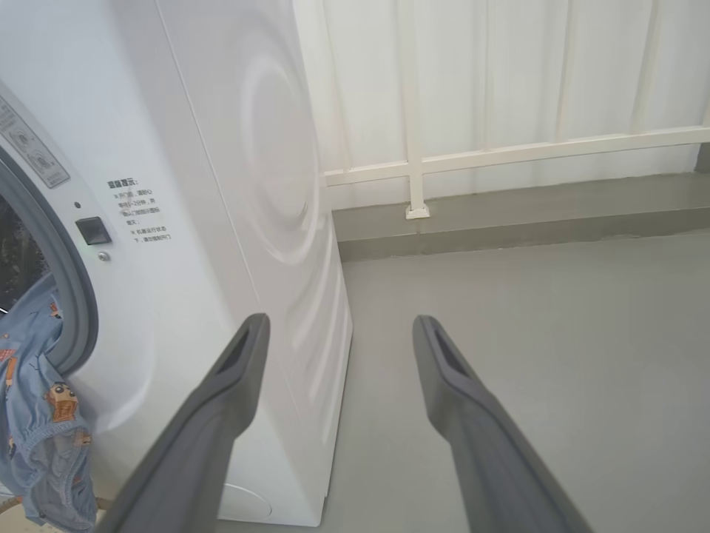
depth excess of the surface at (472,112) over the surface at (21,169)	85.6cm
depth reading for the surface at (150,417)	36.5cm
the surface at (696,444) distance from viewpoint	51.5cm
depth to the surface at (438,203)	127.7cm
depth to the surface at (146,349)	32.8cm
camera-to-surface at (323,232) distance	63.2cm
Euclidean distance the surface at (21,169) to the surface at (472,112)	110.5cm
